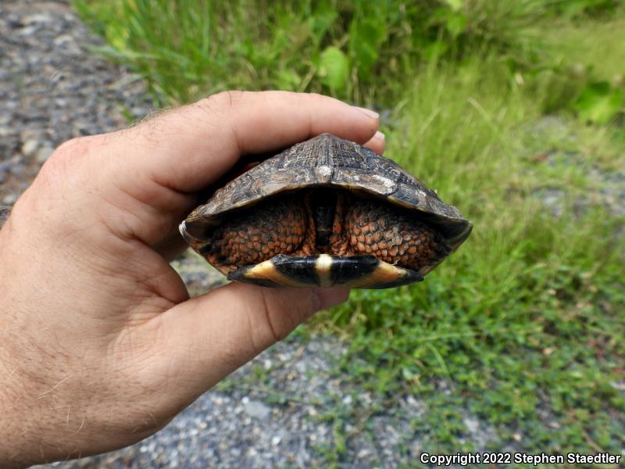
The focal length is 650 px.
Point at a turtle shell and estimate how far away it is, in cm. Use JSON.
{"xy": [328, 202], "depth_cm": 24.2}
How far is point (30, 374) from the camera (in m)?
0.229
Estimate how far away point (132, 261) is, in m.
0.242
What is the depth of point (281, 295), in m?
0.253
